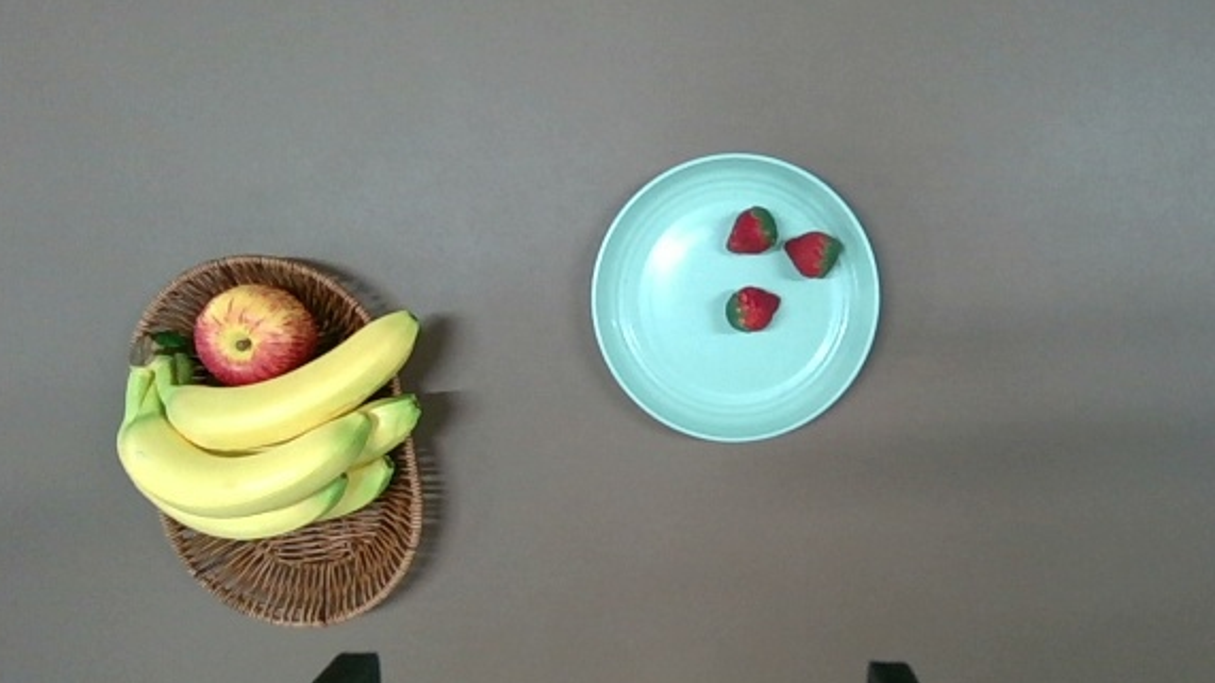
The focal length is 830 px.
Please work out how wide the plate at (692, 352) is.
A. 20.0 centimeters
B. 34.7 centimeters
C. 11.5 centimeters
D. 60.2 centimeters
A
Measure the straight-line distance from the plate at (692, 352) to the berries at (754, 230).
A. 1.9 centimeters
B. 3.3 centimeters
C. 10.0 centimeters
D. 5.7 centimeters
C
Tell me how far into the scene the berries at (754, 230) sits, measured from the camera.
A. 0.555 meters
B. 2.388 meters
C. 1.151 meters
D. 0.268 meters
A
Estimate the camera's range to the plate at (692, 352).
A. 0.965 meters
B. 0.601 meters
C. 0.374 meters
B
